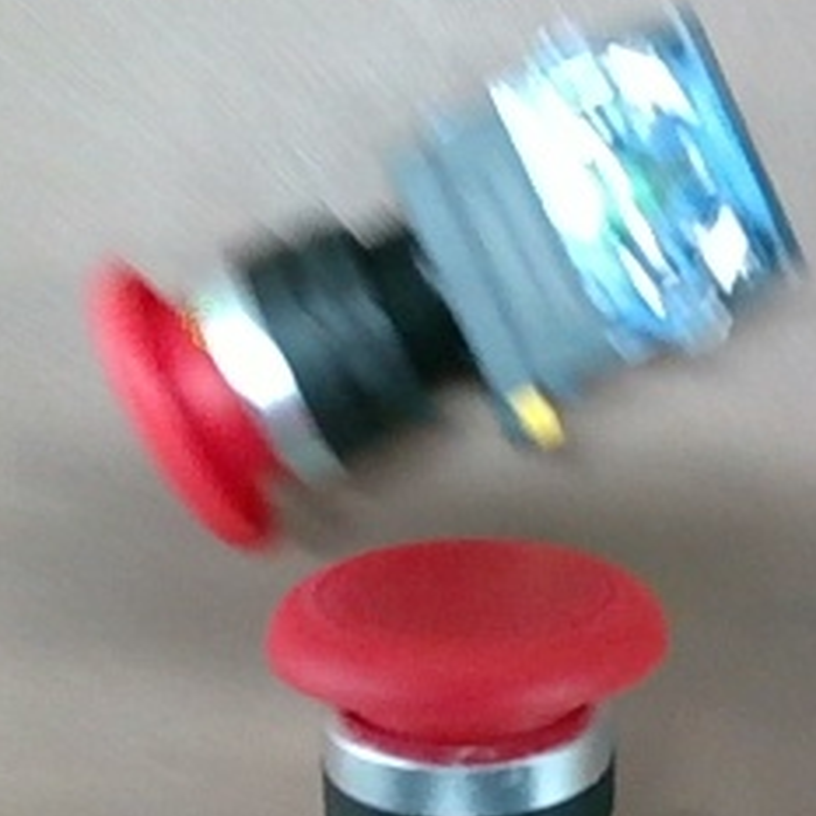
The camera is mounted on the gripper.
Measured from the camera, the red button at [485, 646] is 13.1 centimeters away.
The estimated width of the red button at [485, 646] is 3.9 centimeters.
